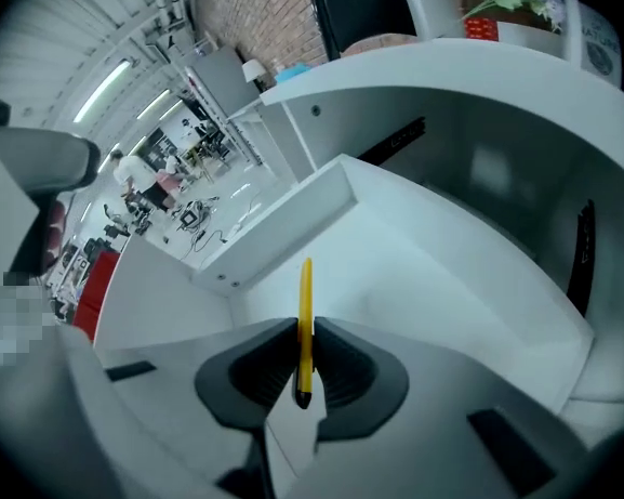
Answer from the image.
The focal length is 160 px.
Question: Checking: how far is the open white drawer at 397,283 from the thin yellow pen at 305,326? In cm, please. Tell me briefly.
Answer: Roughly 13.4 cm in a straight line.

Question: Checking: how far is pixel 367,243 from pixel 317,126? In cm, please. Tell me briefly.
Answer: Roughly 17.9 cm in a straight line.

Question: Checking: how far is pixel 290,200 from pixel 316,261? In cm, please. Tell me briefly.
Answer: Roughly 9.6 cm in a straight line.

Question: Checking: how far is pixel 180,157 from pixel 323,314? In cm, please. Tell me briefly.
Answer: Roughly 470.1 cm in a straight line.

